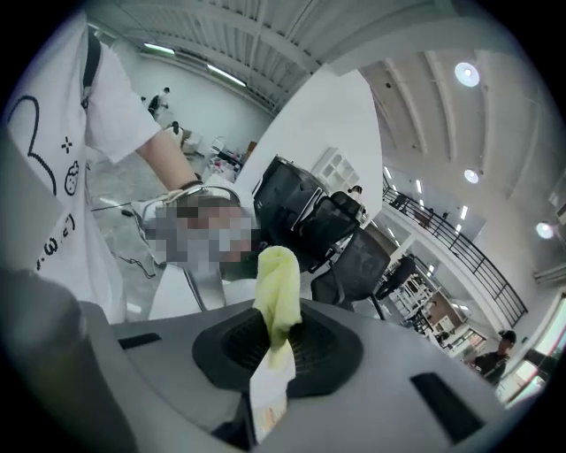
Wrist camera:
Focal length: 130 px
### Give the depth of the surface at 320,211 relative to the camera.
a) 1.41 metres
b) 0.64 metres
a)

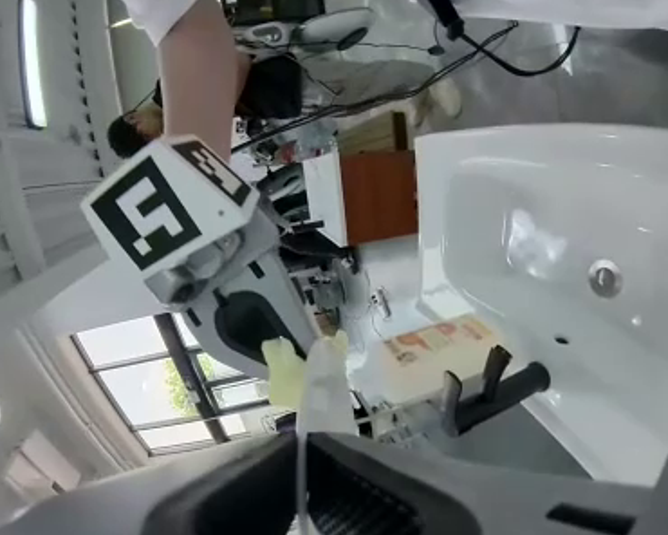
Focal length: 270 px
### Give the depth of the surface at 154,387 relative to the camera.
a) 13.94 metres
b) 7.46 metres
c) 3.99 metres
c)

